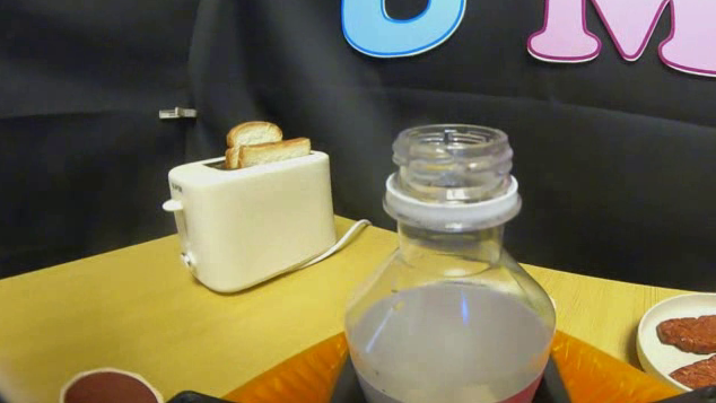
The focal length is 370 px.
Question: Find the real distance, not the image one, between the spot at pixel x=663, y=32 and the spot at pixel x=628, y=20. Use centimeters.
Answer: 6

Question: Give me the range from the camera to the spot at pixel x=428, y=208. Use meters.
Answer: 0.08

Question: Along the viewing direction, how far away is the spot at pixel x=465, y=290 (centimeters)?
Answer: 9

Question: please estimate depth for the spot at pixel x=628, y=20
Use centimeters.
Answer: 35

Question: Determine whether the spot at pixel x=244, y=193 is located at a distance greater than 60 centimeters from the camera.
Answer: Nope

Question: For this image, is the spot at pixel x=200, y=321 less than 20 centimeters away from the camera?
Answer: Nope

